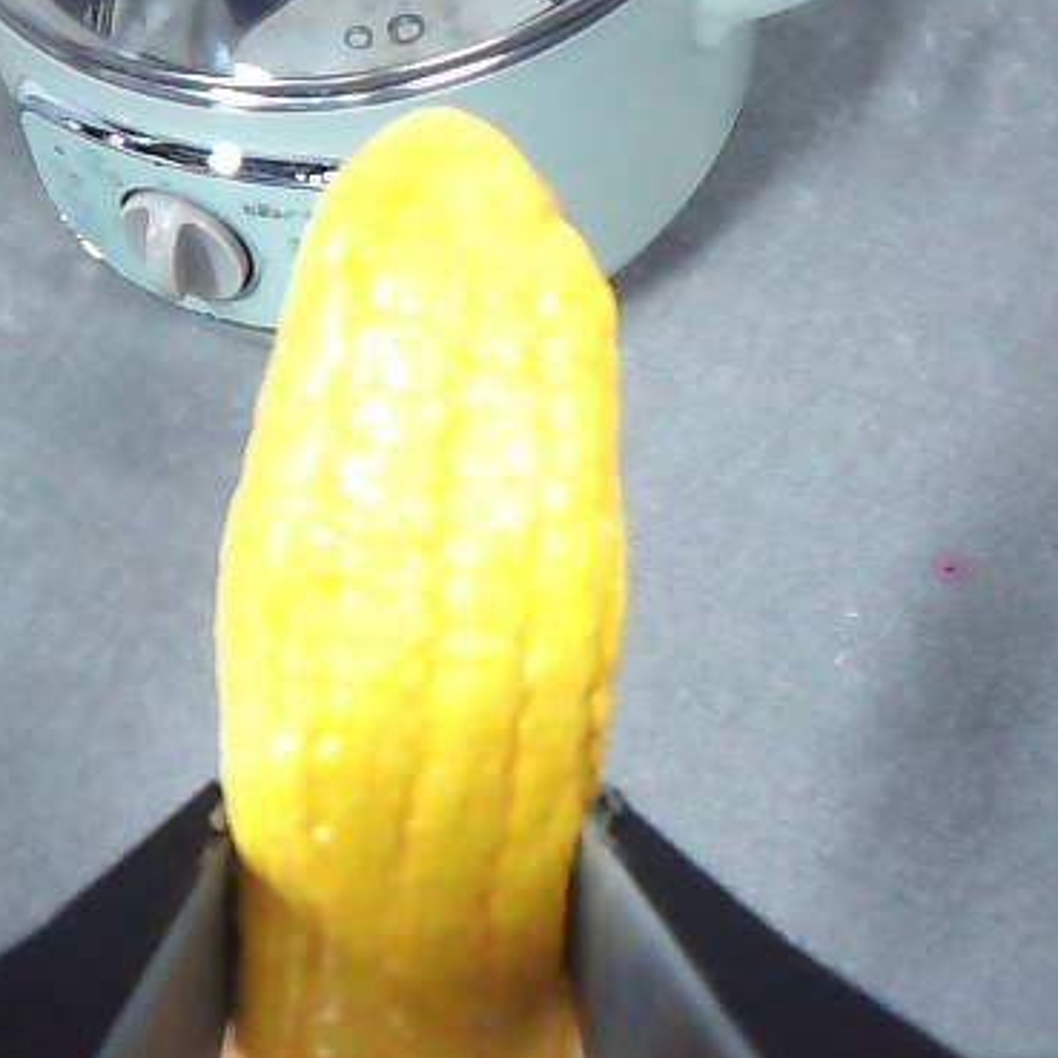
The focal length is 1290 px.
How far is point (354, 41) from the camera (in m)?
0.473
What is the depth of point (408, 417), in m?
0.105
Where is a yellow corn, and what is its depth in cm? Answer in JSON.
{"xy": [420, 560], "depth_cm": 10.4}
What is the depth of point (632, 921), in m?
0.104
